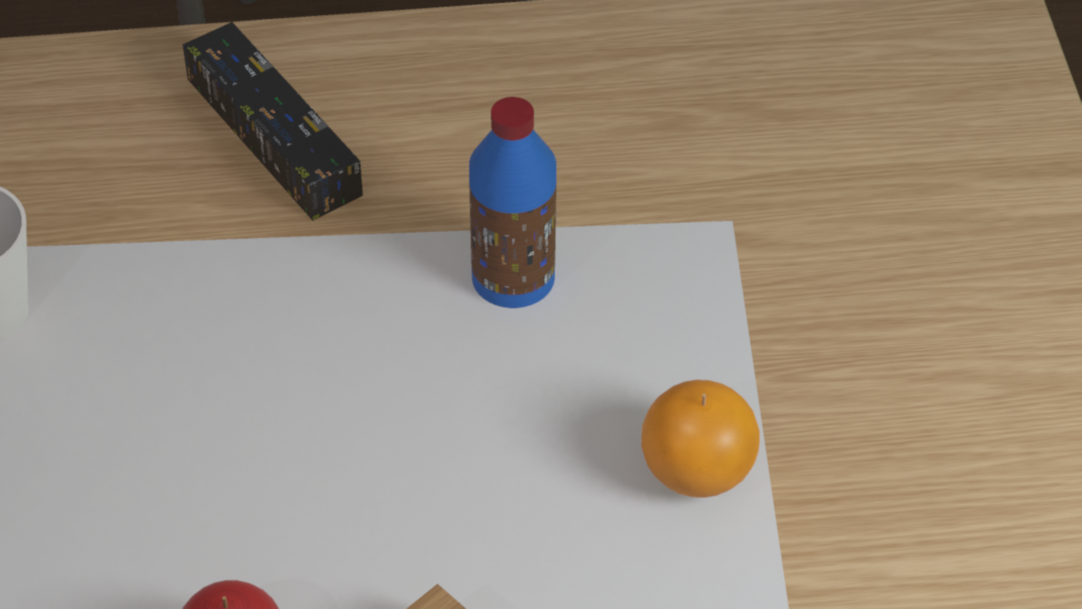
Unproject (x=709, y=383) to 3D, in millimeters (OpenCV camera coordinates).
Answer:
(115, 54, 1626)

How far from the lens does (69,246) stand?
1798 mm

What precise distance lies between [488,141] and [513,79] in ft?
0.85

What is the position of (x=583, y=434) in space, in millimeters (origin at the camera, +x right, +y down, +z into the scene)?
(30, 92, 1684)

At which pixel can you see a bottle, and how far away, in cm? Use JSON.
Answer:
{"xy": [512, 209], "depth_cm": 168.0}

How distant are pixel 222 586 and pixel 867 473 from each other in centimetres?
45.7

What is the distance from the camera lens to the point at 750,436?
63.43 inches

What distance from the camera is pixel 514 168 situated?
1.66m

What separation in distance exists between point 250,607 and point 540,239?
362 mm

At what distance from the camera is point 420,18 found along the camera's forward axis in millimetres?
1965

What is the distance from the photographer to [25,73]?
6.303 ft

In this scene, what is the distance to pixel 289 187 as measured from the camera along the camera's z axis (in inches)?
71.89

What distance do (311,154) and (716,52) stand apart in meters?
0.35

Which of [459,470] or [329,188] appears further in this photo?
[329,188]

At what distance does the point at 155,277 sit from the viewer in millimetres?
1778

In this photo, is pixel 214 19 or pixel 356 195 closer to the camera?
pixel 356 195

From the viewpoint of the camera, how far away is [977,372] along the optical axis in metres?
1.72

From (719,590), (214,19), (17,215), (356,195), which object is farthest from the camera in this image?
(214,19)
